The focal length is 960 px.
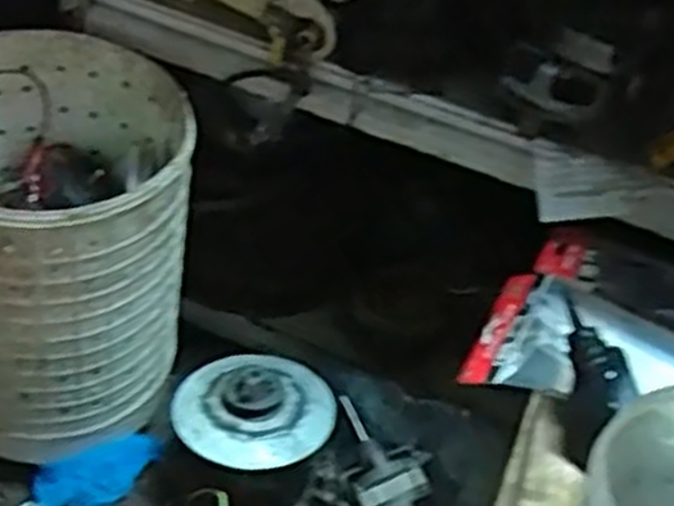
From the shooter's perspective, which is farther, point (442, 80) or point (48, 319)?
point (442, 80)

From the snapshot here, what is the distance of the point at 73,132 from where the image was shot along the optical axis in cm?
94.4

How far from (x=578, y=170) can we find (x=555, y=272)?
87 millimetres

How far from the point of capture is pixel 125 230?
75.7 centimetres

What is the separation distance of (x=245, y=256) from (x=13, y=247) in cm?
34.3

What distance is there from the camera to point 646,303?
0.74m

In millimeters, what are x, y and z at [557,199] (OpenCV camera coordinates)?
(177, -43, 781)

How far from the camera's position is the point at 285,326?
3.514 feet

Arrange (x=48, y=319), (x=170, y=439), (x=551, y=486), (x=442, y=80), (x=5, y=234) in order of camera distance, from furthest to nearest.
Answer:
(x=170, y=439)
(x=442, y=80)
(x=48, y=319)
(x=5, y=234)
(x=551, y=486)

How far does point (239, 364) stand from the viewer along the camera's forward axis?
0.97 metres

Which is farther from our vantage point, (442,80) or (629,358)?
(442,80)

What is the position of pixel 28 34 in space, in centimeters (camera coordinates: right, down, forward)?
(-28.2, -20.0, 86.1)

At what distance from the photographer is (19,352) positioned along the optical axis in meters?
0.81

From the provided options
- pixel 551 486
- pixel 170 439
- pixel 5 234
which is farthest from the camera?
pixel 170 439

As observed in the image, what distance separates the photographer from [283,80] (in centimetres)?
85.4

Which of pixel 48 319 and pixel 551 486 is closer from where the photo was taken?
pixel 551 486

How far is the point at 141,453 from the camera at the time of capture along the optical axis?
0.97 meters

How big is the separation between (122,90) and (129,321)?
225 millimetres

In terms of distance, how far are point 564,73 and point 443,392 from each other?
40.2 cm

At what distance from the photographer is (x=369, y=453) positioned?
93.0cm

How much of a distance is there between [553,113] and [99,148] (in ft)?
1.47

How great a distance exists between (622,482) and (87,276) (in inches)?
17.04

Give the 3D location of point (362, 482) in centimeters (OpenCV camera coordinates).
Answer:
(2.4, 21.7, 91.2)
